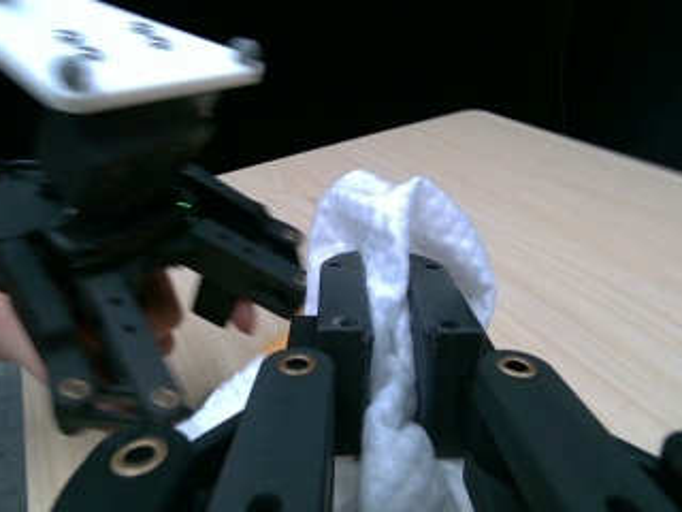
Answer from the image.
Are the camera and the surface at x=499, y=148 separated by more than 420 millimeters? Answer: yes
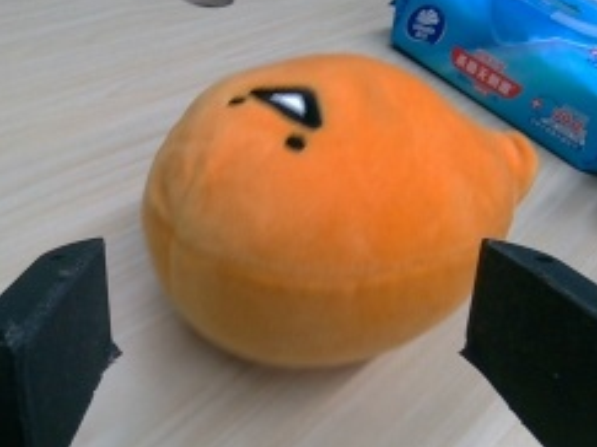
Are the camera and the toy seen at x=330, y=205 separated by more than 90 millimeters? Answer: yes
